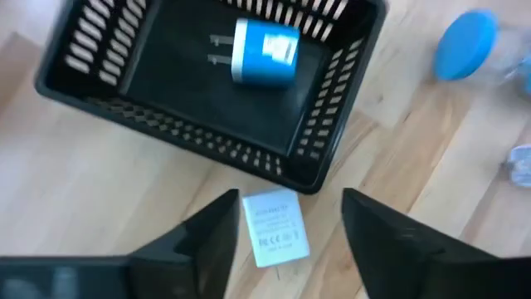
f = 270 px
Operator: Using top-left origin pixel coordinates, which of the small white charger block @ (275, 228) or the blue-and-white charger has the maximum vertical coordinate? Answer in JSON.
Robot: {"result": "the small white charger block"}
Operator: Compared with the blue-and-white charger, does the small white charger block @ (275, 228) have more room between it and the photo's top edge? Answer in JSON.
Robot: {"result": "yes"}
